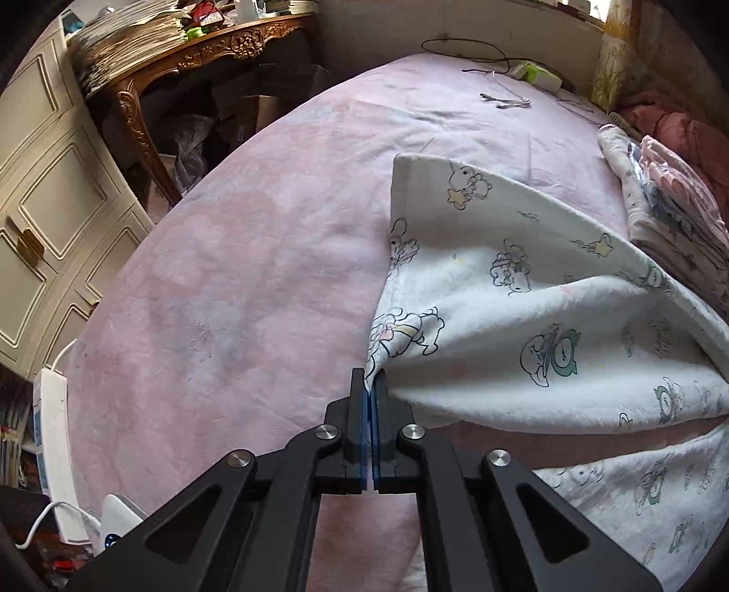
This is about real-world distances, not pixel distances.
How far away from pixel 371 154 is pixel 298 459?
29.0cm

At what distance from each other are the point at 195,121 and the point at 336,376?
1114 millimetres

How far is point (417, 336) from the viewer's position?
0.429 feet

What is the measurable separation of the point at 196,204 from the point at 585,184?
47.1 cm

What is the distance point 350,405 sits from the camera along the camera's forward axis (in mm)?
95

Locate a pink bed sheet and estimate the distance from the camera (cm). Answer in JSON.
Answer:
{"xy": [237, 283], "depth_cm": 18.9}

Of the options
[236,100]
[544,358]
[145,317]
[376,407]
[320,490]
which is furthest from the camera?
[236,100]

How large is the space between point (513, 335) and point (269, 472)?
0.124 meters

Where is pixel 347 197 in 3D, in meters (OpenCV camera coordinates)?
(-0.013, -0.093, 0.232)

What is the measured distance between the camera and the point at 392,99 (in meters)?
0.377

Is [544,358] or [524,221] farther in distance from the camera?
[524,221]

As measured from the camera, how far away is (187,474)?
0.390 ft

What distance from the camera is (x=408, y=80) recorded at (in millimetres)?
461

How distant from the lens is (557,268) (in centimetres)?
16.0

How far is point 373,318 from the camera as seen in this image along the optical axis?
0.169m

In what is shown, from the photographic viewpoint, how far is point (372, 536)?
0.336 ft

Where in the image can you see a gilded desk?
[192, 59]

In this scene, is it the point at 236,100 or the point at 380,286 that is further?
the point at 236,100

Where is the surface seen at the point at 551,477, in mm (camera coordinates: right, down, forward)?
(101, 94, 103)
